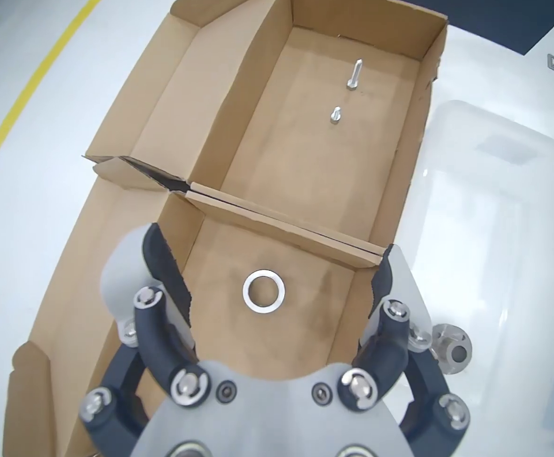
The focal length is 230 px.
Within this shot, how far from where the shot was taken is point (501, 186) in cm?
28.6

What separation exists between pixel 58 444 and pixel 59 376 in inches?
3.29

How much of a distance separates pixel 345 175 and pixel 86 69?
1.69 meters

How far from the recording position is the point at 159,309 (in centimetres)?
7.4

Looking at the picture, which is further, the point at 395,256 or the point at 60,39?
the point at 60,39

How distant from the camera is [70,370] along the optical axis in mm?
225

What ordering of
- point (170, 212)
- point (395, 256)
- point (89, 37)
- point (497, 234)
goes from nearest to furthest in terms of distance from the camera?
point (395, 256) → point (170, 212) → point (497, 234) → point (89, 37)

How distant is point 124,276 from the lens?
0.08 metres

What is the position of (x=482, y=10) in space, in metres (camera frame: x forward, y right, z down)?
(0.347, 0.357, -0.380)

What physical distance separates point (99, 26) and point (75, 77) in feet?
1.26

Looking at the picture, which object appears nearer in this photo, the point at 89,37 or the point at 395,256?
the point at 395,256

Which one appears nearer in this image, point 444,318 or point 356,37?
point 444,318

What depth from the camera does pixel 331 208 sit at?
0.943 feet

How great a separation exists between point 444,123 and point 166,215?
38.0 centimetres

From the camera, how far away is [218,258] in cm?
28.0

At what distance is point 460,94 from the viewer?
31.7 cm

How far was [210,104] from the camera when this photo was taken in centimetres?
25.9

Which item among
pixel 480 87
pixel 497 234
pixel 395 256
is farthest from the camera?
pixel 480 87

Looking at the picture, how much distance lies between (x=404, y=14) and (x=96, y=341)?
1.729 ft

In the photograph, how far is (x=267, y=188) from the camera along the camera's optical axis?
29.6 centimetres

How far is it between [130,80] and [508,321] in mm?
659

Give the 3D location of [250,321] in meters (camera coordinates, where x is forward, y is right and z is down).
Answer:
(0.263, -0.031, 0.111)

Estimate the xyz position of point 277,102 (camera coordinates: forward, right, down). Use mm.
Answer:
(320, 0, -178)
